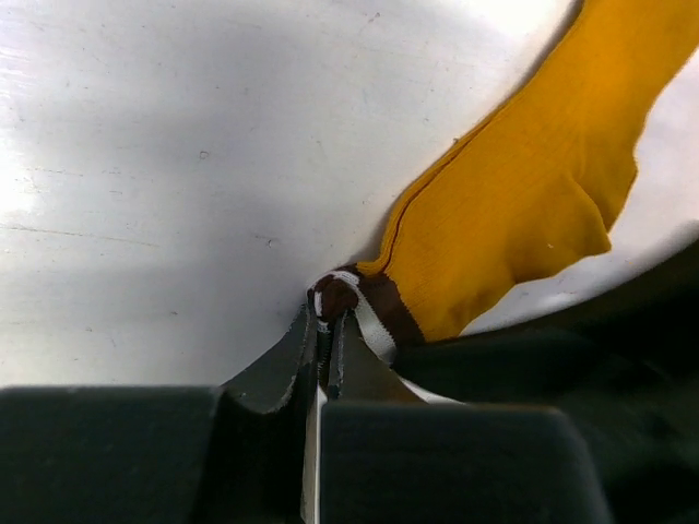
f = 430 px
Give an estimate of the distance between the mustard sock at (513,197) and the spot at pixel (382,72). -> Around 0.08 m.
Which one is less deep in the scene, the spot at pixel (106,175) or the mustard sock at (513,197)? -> Looks like the spot at pixel (106,175).
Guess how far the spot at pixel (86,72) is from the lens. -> I'd say 0.09 m.
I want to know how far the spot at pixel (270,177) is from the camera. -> Close to 0.12 m.
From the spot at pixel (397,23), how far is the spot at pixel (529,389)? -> Around 0.14 m.
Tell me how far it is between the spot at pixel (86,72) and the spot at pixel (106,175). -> Looks like 0.02 m.
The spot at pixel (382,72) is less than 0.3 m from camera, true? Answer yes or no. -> Yes
